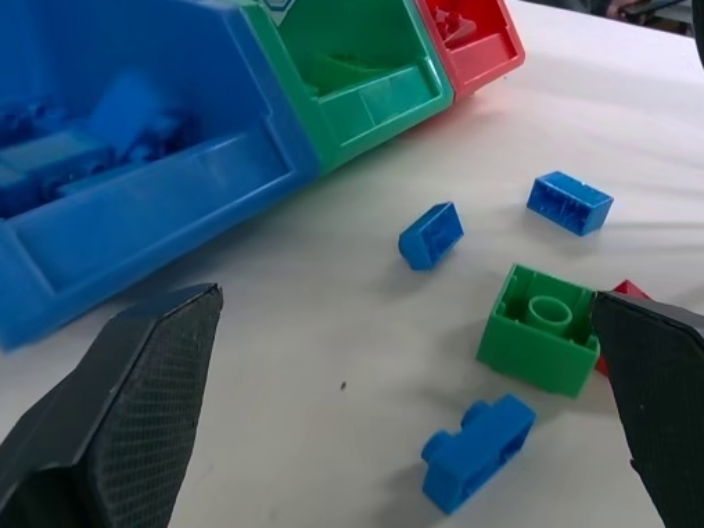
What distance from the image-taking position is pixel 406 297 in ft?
0.679

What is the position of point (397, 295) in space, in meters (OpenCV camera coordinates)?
(0.017, 0.012, 0.207)

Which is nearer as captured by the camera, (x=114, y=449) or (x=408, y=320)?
(x=114, y=449)

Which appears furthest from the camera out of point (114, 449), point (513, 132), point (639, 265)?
point (513, 132)

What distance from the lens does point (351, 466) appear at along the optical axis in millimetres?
146

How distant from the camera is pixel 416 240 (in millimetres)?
216

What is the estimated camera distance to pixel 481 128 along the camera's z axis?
35.3 cm

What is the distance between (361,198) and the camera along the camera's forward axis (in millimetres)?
264

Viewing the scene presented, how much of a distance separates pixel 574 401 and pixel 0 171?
0.206 metres

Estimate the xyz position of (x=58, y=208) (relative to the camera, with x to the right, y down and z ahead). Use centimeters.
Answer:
(-7.9, -1.5, 14.9)

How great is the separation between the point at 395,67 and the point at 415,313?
0.173m

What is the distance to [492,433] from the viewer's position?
139 mm

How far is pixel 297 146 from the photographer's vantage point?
20.7 centimetres

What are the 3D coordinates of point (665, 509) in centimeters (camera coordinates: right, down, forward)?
(4.6, 3.6, 7.6)

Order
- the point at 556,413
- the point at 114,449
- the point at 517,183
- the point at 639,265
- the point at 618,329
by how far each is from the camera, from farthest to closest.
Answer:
the point at 517,183
the point at 639,265
the point at 556,413
the point at 618,329
the point at 114,449

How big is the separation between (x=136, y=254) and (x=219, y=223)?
0.101 feet

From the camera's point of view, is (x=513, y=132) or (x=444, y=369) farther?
(x=513, y=132)

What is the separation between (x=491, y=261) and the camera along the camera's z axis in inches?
9.12

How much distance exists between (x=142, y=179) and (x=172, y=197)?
0.010m

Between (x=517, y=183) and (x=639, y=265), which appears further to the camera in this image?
(x=517, y=183)

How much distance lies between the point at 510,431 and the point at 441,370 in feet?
0.136

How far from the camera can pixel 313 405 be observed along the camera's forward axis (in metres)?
0.162

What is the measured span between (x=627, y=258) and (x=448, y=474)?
16.1 centimetres
